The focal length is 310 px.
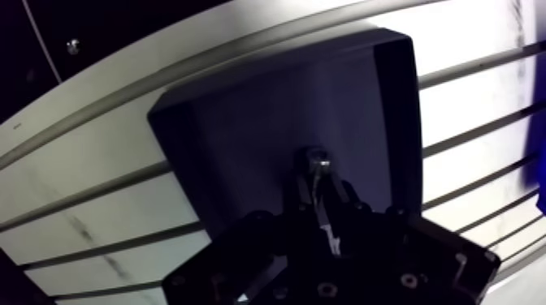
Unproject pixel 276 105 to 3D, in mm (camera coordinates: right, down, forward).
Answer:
(8, -26, 161)

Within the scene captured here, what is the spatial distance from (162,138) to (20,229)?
0.19 m

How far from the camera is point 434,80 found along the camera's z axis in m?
0.17

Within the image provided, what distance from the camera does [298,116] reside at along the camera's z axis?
0.540ft

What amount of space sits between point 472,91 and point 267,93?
136mm

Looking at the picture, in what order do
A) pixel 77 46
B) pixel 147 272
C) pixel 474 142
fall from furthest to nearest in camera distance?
pixel 147 272 → pixel 474 142 → pixel 77 46

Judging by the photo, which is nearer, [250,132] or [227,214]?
[250,132]

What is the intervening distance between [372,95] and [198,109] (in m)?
0.09

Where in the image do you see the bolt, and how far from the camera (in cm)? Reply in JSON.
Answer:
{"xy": [313, 158], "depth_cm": 16.6}

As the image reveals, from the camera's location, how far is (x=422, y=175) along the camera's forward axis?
0.520ft

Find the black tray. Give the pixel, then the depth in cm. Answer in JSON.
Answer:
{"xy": [236, 138], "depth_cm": 16.9}

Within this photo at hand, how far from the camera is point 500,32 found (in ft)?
0.48

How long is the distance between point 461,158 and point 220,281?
19.0 cm

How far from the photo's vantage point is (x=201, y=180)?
17.2cm

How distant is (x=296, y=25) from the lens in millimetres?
150

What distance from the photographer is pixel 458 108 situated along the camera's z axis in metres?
0.17

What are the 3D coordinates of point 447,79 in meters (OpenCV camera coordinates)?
(0.116, -0.048, 0.165)

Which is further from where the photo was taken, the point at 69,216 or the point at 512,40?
the point at 69,216

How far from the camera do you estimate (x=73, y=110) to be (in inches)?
6.29
